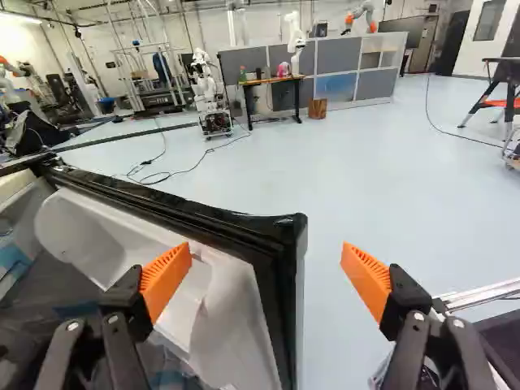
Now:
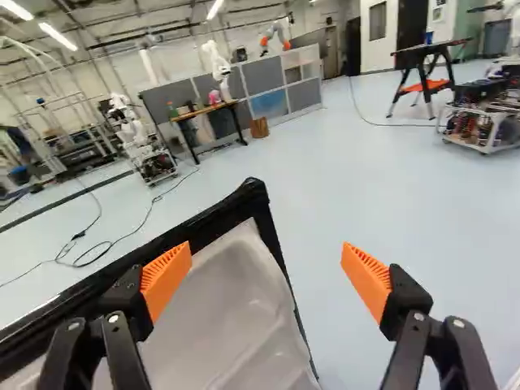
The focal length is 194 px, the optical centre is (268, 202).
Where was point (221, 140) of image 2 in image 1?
[277, 113]
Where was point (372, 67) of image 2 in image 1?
[470, 72]
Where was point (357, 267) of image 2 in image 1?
on the gripper
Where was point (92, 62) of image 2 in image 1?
[182, 14]
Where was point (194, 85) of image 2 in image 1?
[267, 54]
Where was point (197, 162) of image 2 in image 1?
[250, 129]
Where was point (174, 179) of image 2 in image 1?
[227, 138]
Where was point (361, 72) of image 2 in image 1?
[453, 74]
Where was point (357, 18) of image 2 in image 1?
[467, 12]
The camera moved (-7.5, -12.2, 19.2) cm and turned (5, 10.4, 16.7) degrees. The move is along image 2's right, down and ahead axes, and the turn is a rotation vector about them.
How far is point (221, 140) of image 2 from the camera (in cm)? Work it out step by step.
Same point in image 1: (277, 113)
Lens distortion: small
Without the rotation = (277, 113) rotated by (-5, -10.4, -16.7) degrees = (219, 137)
Disparity in y = 137 - 140 = -3 px, too small to triangulate
Depth by eye ≈ 366.1 cm
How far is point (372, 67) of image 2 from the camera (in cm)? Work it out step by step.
Same point in image 1: (470, 72)
Lens distortion: too large to triangulate
Depth by eye ≈ 698.8 cm
